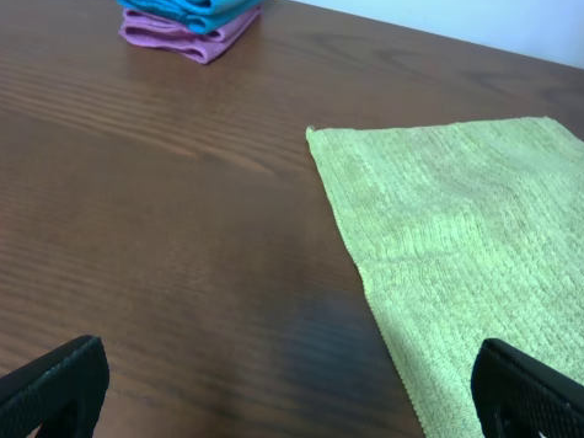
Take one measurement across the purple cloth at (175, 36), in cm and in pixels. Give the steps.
True size ≈ 12.3 cm
Opposite edges: (126, 38), (241, 34)
Size in pixels = √((241 − 126)² + (38 − 34)²) = 115 px
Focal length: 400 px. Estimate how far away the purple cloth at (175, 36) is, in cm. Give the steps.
Distance = focal length × true size / size in pixels = 400 × 12.3 / 115 = 42.8 cm
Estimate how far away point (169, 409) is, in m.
0.198
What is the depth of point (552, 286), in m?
0.289
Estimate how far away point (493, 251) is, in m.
0.302
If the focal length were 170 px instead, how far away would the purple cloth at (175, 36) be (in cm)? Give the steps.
Distance = focal length × true size / size in pixels = 170 × 12.3 / 115 = 18.2 cm
